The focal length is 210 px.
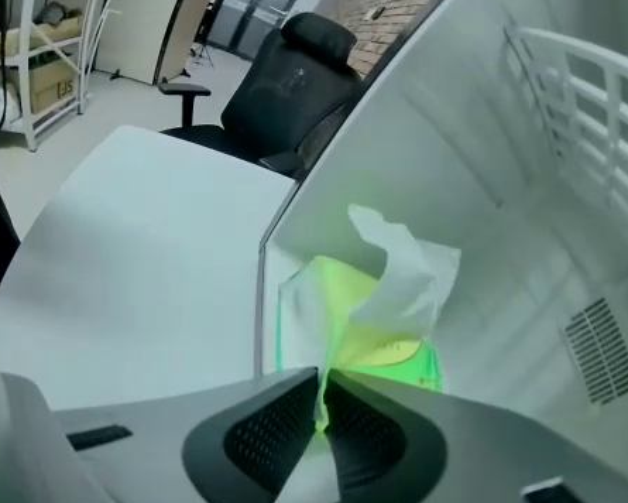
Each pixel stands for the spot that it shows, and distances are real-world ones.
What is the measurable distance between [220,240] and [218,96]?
2.954 metres

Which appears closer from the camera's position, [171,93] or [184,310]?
[184,310]

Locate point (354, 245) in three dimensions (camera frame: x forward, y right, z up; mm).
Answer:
(188, 37, 6)

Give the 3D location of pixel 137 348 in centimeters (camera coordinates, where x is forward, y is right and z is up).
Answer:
(13.8, -14.7, -7.8)

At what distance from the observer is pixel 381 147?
0.130m

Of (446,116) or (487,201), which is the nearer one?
(446,116)

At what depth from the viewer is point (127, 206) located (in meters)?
0.200

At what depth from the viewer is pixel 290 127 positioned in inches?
34.17

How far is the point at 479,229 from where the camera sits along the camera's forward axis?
178mm

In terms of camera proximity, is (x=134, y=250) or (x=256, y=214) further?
(x=256, y=214)

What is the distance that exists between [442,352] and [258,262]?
0.236 meters

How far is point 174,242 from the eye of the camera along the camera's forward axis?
0.212 meters

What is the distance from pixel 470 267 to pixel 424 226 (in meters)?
0.083

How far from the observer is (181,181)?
0.263 meters

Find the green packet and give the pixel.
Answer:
(371, 324)

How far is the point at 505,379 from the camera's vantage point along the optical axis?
13.2 cm

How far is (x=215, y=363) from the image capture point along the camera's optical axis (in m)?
0.166

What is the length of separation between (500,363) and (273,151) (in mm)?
1035
